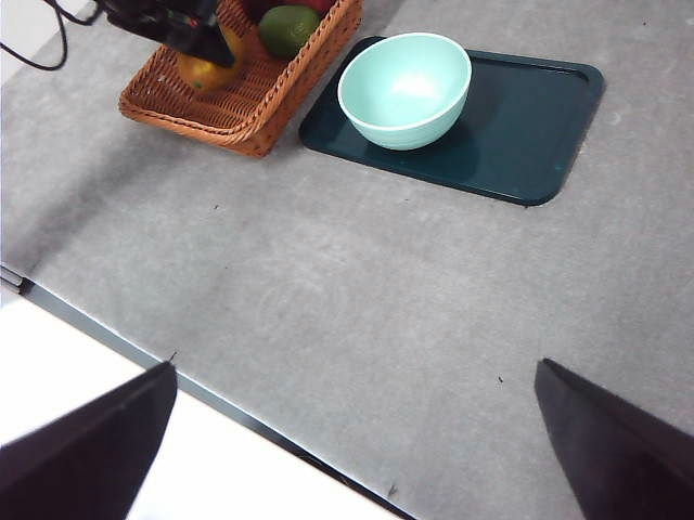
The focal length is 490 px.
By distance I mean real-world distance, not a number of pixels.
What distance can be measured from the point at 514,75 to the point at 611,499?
462 millimetres

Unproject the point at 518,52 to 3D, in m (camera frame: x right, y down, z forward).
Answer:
(0.165, -0.209, 0.498)

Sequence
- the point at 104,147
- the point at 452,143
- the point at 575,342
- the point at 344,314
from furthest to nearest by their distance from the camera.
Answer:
the point at 104,147 > the point at 452,143 > the point at 344,314 > the point at 575,342

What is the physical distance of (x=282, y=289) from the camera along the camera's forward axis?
43.0cm

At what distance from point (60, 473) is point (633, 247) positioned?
39.1 cm

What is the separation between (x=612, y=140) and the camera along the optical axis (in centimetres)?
42.1

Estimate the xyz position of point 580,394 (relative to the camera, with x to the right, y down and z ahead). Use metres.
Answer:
(0.046, 0.028, 0.101)

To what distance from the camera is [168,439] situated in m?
0.391

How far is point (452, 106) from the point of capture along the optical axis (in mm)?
408

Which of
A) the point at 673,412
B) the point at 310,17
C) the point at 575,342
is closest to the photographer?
the point at 673,412

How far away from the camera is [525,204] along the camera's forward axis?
0.411m

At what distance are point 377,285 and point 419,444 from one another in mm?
129

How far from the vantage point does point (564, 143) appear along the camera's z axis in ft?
1.397

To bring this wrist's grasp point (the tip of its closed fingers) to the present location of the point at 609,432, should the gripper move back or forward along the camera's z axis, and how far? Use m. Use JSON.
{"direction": "back", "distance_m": 0.032}

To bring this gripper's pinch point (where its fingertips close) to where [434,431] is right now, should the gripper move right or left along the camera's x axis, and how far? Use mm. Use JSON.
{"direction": "right", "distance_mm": 54}

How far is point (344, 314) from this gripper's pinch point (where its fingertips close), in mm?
282

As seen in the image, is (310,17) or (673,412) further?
(310,17)

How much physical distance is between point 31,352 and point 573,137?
535 millimetres

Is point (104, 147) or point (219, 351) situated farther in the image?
point (104, 147)

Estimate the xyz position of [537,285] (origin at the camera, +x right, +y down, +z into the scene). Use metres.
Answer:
(0.139, 0.021, 0.376)

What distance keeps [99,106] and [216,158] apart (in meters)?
0.224

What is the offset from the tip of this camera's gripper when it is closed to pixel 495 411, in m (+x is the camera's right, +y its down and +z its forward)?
(0.095, 0.076, 0.217)

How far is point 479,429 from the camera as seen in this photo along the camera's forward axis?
33.7cm

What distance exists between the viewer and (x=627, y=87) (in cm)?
44.4

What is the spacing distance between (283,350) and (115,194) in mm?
291

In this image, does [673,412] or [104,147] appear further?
[104,147]

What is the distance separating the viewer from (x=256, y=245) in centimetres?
46.1
